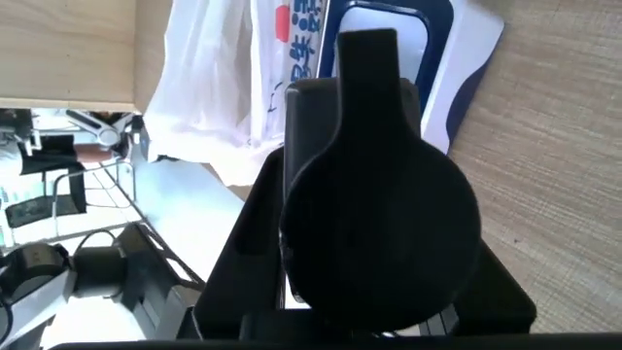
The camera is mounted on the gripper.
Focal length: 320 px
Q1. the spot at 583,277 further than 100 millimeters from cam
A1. yep

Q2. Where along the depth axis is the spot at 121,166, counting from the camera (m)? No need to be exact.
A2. about 2.86 meters

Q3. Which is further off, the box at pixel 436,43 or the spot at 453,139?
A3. the spot at 453,139

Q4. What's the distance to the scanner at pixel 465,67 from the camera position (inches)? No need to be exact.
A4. about 8 inches

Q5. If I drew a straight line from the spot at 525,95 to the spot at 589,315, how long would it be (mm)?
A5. about 141 millimeters

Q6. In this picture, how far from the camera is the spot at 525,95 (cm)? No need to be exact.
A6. about 21 centimeters

